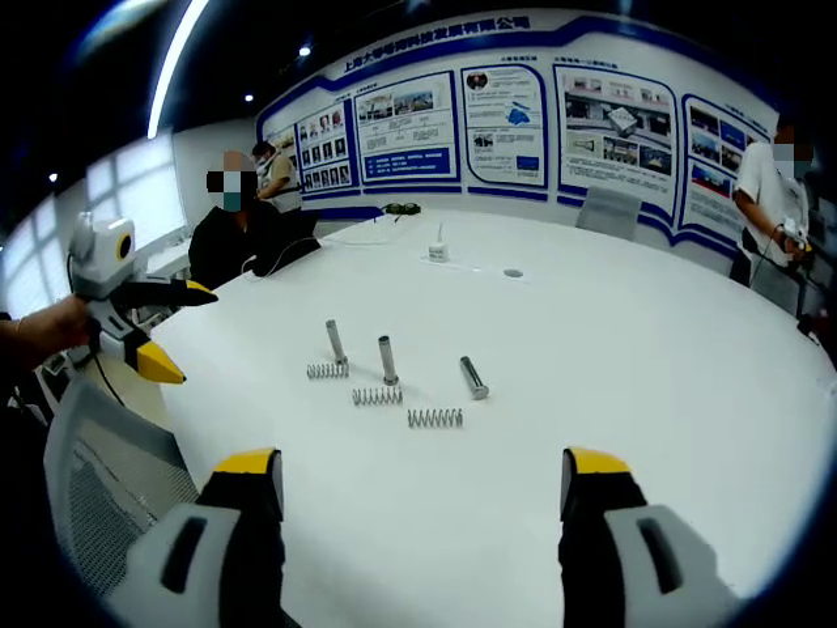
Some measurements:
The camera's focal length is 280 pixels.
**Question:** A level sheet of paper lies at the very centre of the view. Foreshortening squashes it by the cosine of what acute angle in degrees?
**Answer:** 59 deg

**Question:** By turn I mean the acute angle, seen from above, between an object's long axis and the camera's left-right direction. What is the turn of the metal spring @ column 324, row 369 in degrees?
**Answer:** 1 deg

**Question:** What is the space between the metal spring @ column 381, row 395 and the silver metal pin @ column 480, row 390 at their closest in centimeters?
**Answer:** 7.1 centimeters

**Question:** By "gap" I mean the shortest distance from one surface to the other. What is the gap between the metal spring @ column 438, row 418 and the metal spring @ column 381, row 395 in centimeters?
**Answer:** 1.7 centimeters

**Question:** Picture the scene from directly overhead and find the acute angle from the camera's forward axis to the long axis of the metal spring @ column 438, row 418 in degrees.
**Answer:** 84 deg

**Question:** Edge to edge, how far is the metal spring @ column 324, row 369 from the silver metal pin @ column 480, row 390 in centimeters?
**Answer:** 13.2 centimeters

